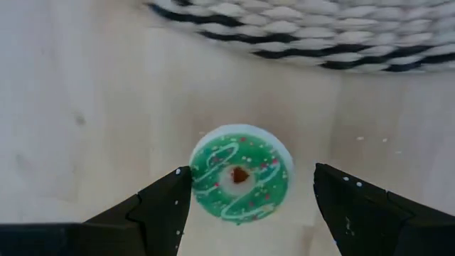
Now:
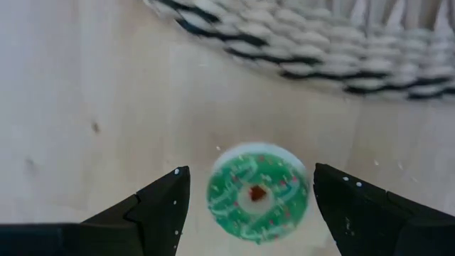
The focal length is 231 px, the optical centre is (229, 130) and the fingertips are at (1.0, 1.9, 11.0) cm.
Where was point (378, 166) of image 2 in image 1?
[361, 140]
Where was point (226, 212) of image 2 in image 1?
[206, 192]
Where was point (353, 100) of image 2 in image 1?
[332, 75]
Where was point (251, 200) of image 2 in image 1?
[232, 181]
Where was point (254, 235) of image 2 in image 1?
[234, 215]
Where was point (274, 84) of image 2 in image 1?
[252, 64]
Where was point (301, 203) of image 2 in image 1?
[281, 185]
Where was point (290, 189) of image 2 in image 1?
[271, 171]
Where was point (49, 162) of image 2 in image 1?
[39, 158]
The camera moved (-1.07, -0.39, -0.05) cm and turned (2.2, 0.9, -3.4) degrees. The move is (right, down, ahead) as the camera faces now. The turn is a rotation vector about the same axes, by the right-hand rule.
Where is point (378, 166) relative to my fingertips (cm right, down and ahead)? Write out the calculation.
In image 1: (361, 140)
Lens distortion: small
Without the rotation = (361, 140) rotated by (-2.2, -0.9, 3.4) degrees = (356, 156)
Shift in x = 356 − 378 = -22 px
Pixels from centre = 356 − 229 = 127 px
Depth = (focal length × move right − pixels from centre × move ahead) / shift = (231 × (-1.07) − 127 × (-0.05)) / (-22) = (-247.17 − (-6.35)) / (-22) = -240.82 / (-22) = 10.9 cm
Right of the camera = (x − centre x) × depth / focal length = (378 − 229) × 10.9 / 231 = 7.0 cm
Down from the camera = (y − centre y) × depth / focal length = (166 − 130) × 10.9 / 231 = 1.7 cm
Offset = (right, down, depth) − fingertips = (7.0, 1.7, 10.9) − (1.0, 1.9, 11.0) = (6.0, -0.2, -0.1) cm
Between the fingers? no
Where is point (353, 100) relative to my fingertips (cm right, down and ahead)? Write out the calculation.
In image 1: (332, 75)
Lens distortion: small
Without the rotation = (332, 75) rotated by (-2.2, -0.9, 3.4) degrees = (330, 91)
Shift in x = 330 − 353 = -23 px
Pixels from centre = 330 − 229 = 101 px
Depth = (focal length × move right − pixels from centre × move ahead) / shift = (231 × (-1.07) − 101 × (-0.05)) / (-23) = (-247.17 − (-5.05)) / (-23) = -242.12 / (-23) = 10.5 cm
Right of the camera = (x − centre x) × depth / focal length = (353 − 229) × 10.5 / 231 = 5.6 cm
Down from the camera = (y − centre y) × depth / focal length = (100 − 130) × 10.5 / 231 = -1.4 cm
Offset = (right, down, depth) − fingertips = (5.6, -1.4, 10.5) − (1.0, 1.9, 11.0) = (4.6, -3.3, -0.5) cm
Between the fingers? no
